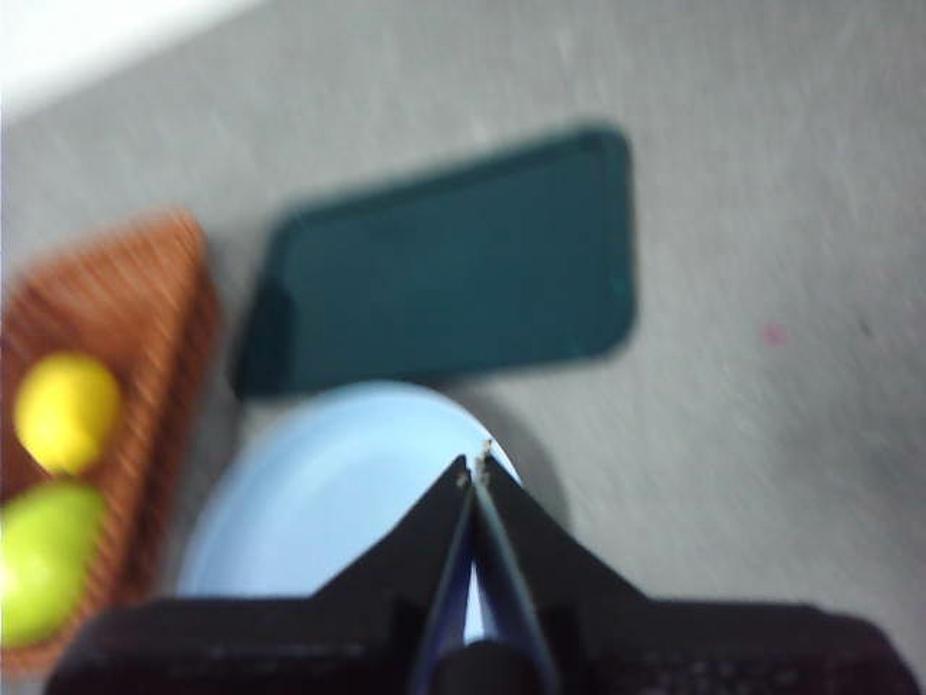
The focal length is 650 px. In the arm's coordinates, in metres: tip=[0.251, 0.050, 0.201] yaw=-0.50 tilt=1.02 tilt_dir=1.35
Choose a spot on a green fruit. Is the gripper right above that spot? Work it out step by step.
Green fruit: at (52, 520)
Where the gripper would land: (659, 655)
Gap right in the image ≈ -0.300 m
Gap up in the image ≈ 0.071 m
Image right, in the arm's axes = (cos(yaw), sin(yaw)) = (cos(-0.50), sin(-0.50)) = (0.878, -0.479)
Image up, in the arm's axes = (-sin(yaw), cos(yaw)) = (0.479, 0.878)
Move = gap right × image right + gap up × image up = -0.300 × (0.878, -0.479) + 0.071 × (0.479, 0.878) = (-0.229, 0.206) m
Target = tip + move = (0.251, 0.050) + (-0.229, 0.206) = (0.022, 0.256) m
Distance to move = √((-0.229)² + 0.206²) = 0.308 m
Lined up (within 0.02 m)? 0.308 ≥ 0.02, so no
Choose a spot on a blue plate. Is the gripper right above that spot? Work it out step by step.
Blue plate: at (329, 481)
Where the gripper would land: (659, 655)
Gap right in the image ≈ -0.173 m
Gap up in the image ≈ 0.099 m
Image right, in the arm's axes = (cos(yaw), sin(yaw)) = (cos(-0.50), sin(-0.50)) = (0.878, -0.479)
Image up, in the arm's axes = (-sin(yaw), cos(yaw)) = (0.479, 0.878)
Move = gap right × image right + gap up × image up = -0.173 × (0.878, -0.479) + 0.099 × (0.479, 0.878) = (-0.104, 0.170) m
Target = tip + move = (0.251, 0.050) + (-0.104, 0.170) = (0.147, 0.220) m
Distance to move = √((-0.104)² + 0.170²) = 0.199 m
Lined up (within 0.02 m)? 0.199 ≥ 0.02, so no
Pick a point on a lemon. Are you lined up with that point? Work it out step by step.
Lemon: at (68, 398)
Where the gripper would land: (659, 655)
Gap right in the image ≈ -0.349 m
Gap up in the image ≈ 0.164 m
Image right, in the arm's axes = (cos(yaw), sin(yaw)) = (cos(-0.50), sin(-0.50)) = (0.878, -0.479)
Image up, in the arm's axes = (-sin(yaw), cos(yaw)) = (0.479, 0.878)
Move = gap right × image right + gap up × image up = -0.349 × (0.878, -0.479) + 0.164 × (0.479, 0.878) = (-0.228, 0.311) m
Target = tip + move = (0.251, 0.050) + (-0.228, 0.311) = (0.023, 0.361) m
Distance to move = √((-0.228)² + 0.311²) = 0.386 m
Lined up (within 0.02 m)? 0.386 ≥ 0.02, so no
